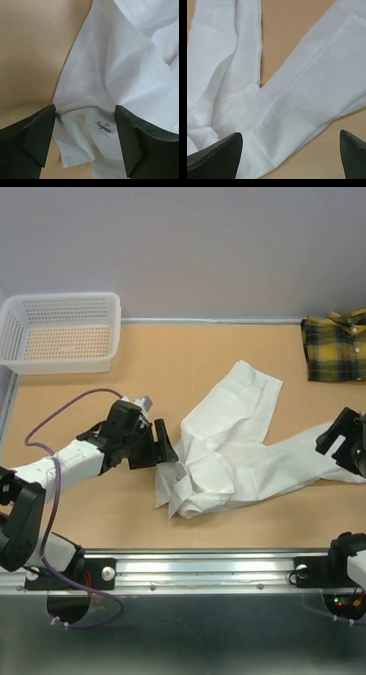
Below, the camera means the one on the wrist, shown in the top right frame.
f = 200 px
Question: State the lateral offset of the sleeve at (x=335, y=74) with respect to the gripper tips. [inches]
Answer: About 2.8 in right, I think.

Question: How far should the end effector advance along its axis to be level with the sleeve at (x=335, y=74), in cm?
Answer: Still 17.8 cm.

